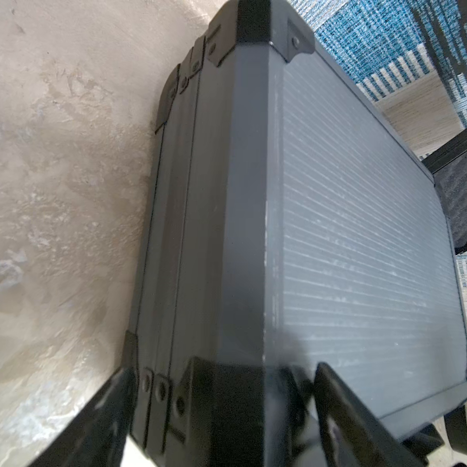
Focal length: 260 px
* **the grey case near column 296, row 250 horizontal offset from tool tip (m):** right: 0.028
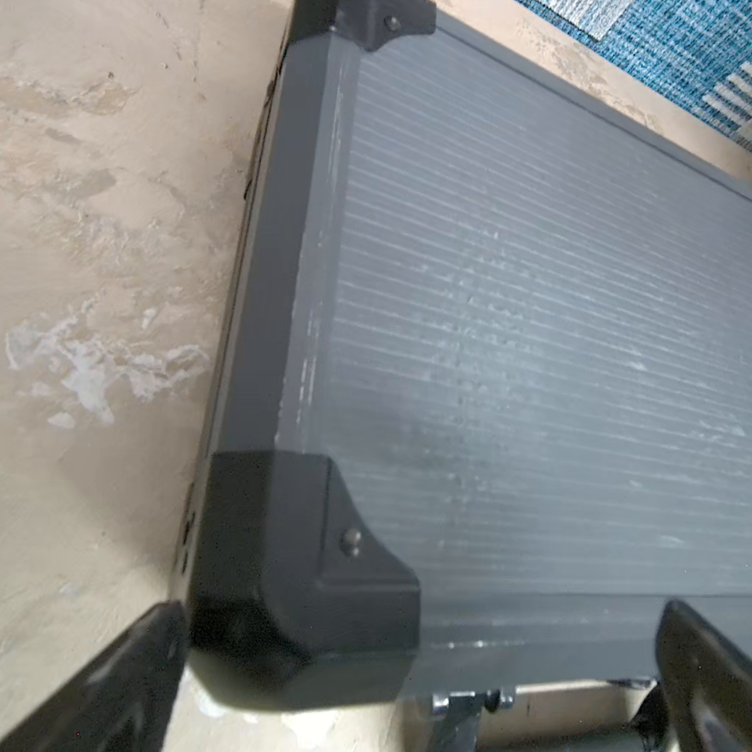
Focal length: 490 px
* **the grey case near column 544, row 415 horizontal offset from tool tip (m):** right: 0.036
